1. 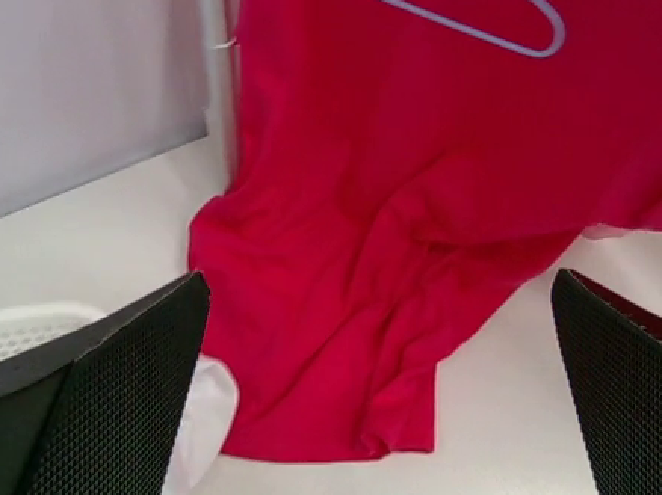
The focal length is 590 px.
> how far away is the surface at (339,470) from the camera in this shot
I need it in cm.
Around 51.2 centimetres
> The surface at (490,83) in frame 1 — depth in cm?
Around 46.9 centimetres
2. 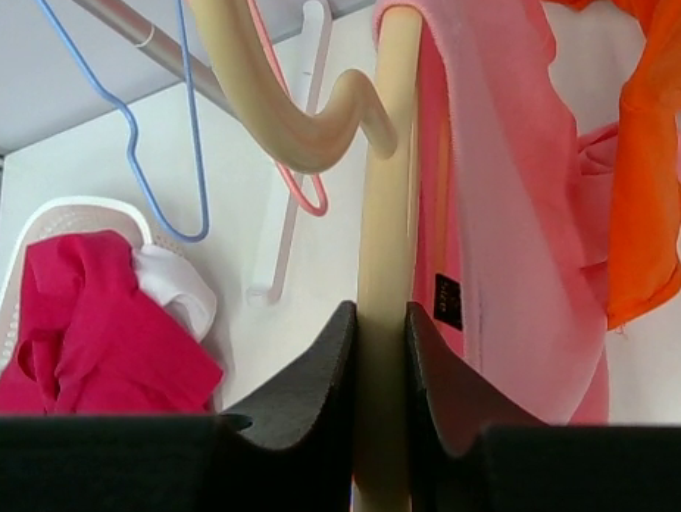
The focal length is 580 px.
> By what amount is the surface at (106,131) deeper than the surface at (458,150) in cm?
Around 68.2 centimetres
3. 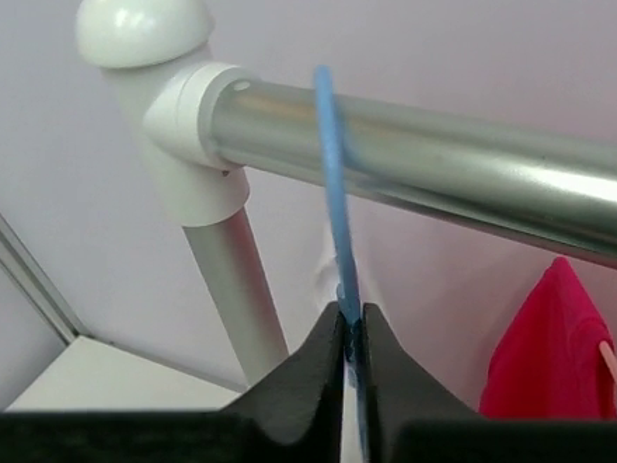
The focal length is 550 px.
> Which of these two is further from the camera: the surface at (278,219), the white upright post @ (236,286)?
The surface at (278,219)
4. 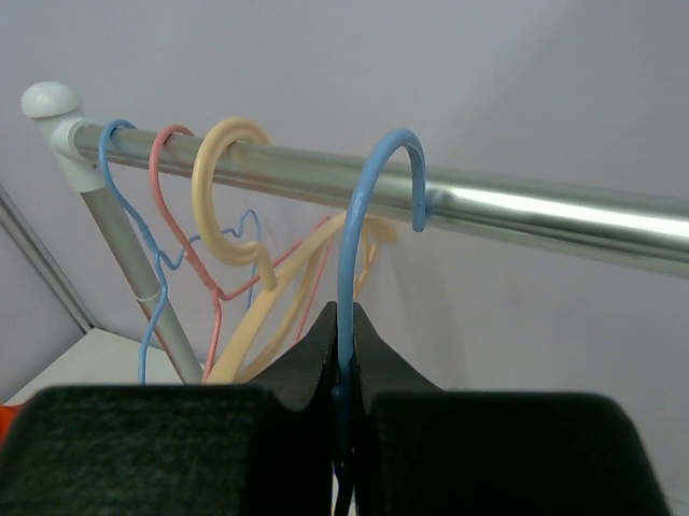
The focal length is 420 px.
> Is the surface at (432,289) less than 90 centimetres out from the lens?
Yes
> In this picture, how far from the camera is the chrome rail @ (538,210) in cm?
Around 11.7 centimetres
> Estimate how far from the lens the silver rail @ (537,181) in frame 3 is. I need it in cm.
Around 8.5 centimetres
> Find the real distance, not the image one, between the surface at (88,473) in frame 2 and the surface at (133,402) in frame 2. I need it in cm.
Around 60.6 centimetres
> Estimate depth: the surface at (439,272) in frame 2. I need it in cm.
Around 16.4 centimetres
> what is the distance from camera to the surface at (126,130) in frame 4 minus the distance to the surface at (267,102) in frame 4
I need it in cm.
Around -19.4 centimetres
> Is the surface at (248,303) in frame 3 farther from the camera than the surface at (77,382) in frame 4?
No
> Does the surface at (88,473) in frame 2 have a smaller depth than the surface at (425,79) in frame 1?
Yes
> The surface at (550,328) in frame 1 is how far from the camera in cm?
Around 58.3 centimetres
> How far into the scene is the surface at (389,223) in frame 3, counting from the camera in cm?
Around 40.3 centimetres
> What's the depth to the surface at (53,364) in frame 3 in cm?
Around 81.4 centimetres
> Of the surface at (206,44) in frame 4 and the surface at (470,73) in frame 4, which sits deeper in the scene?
The surface at (206,44) in frame 4
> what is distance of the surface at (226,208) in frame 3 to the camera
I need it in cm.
Around 15.9 centimetres
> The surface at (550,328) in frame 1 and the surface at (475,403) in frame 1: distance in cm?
Around 11.6 centimetres
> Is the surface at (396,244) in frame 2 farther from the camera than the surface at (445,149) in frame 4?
No
